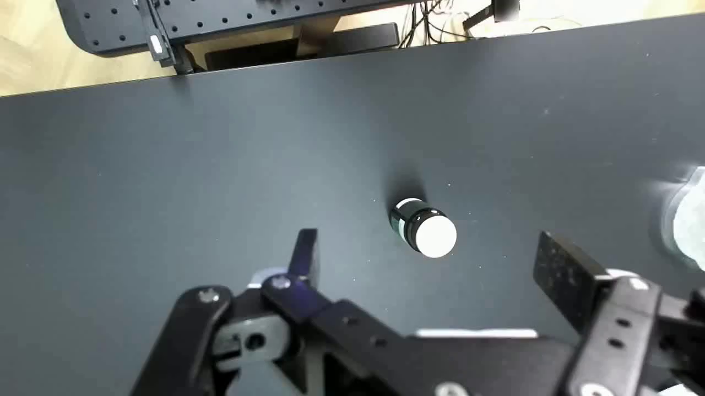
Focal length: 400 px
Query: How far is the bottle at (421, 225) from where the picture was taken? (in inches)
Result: 20.1 in
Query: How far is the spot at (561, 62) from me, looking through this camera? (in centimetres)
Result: 62.9 cm
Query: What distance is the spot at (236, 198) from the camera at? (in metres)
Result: 0.576 m
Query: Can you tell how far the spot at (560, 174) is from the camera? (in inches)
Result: 26.1 in
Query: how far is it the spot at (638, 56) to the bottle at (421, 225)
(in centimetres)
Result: 47.8 cm
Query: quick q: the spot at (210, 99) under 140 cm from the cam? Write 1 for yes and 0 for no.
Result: 1
